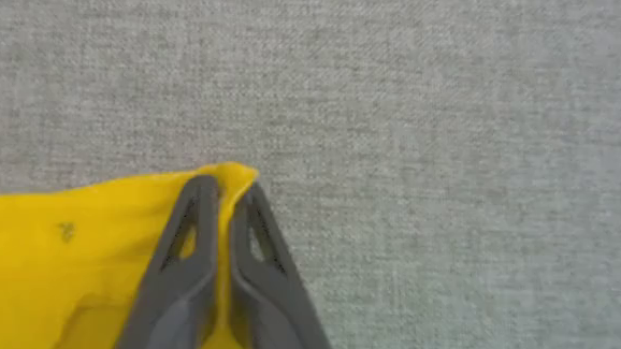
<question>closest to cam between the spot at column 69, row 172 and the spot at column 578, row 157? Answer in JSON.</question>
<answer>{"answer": "spot at column 69, row 172"}</answer>
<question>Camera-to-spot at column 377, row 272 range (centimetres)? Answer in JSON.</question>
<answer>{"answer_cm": 10.7}</answer>
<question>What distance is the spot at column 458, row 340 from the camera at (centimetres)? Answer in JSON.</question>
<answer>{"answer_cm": 10.8}</answer>
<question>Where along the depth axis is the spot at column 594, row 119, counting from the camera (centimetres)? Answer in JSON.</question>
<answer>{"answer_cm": 12.2}</answer>
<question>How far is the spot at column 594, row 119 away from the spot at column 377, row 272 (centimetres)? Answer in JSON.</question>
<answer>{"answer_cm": 5.7}</answer>
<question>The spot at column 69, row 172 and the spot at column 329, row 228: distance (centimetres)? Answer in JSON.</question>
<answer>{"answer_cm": 5.2}</answer>
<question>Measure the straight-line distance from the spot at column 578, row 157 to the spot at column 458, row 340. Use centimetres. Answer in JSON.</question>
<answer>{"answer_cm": 4.5}</answer>
